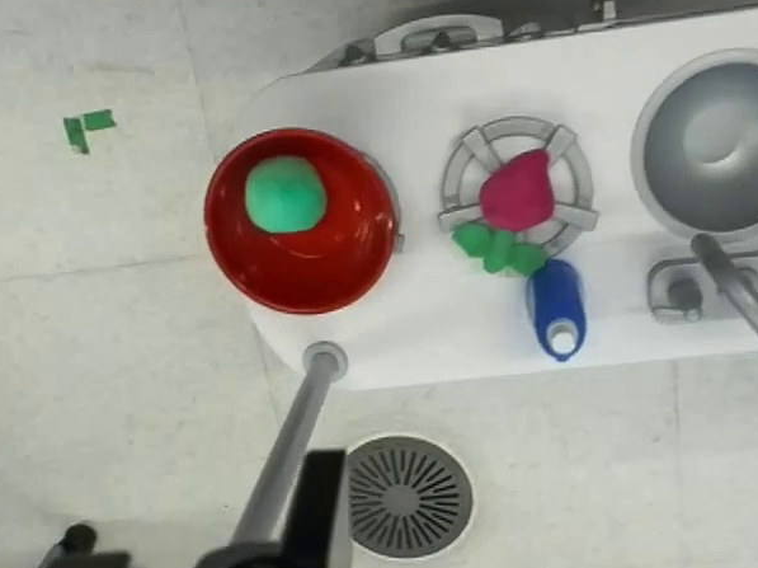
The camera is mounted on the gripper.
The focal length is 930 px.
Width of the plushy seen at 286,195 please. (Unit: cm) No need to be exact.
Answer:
Around 7 cm
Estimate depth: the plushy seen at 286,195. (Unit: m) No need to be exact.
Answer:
Around 0.75 m
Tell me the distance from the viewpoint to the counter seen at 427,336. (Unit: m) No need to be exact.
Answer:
Around 0.87 m
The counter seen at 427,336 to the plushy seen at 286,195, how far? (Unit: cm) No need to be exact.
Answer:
Around 20 cm
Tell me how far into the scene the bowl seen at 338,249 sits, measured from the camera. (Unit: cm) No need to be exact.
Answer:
Around 81 cm
